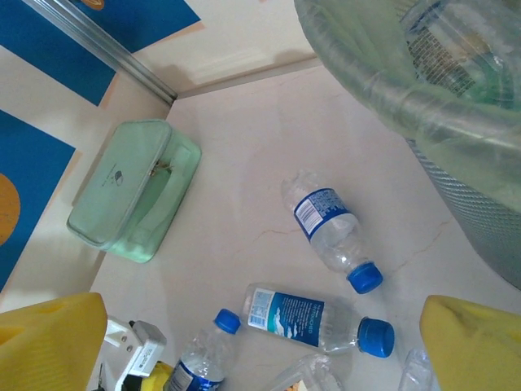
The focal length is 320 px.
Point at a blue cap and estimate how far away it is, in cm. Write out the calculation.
Location: (375, 331)
Edge pixels: (358, 334), (394, 341)
Size in pixels = sqrt((394 - 358)**2 + (341 - 334)**2) = 37 px
Physical size ~ 3.2 cm
Distance from the camera = focal length * physical size / size in pixels = 320 * 3.2 / 37 = 27.7 cm
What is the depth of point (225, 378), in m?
0.388
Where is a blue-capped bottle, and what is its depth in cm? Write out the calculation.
Location: (331, 230)
Edge pixels: (297, 175), (371, 290)
Size in pixels = sqrt((371 - 297)**2 + (290 - 175)**2) = 137 px
Physical size ~ 15.1 cm
Distance from the camera = focal length * physical size / size in pixels = 320 * 15.1 / 137 = 35.3 cm
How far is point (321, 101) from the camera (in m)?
0.490
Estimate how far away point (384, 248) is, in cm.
34.2
